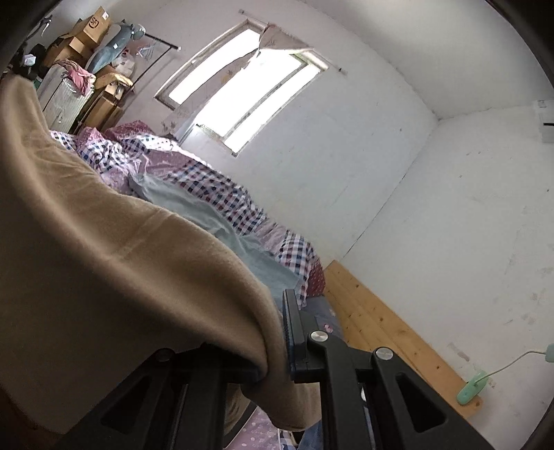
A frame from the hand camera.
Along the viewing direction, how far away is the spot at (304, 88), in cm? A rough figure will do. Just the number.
140
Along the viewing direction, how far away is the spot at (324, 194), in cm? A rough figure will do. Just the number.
161
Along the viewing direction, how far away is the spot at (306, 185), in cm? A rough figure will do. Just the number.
158
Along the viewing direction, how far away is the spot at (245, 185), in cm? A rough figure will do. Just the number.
153
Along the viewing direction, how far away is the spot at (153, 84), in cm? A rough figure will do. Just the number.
123
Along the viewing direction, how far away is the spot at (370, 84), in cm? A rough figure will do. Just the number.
142
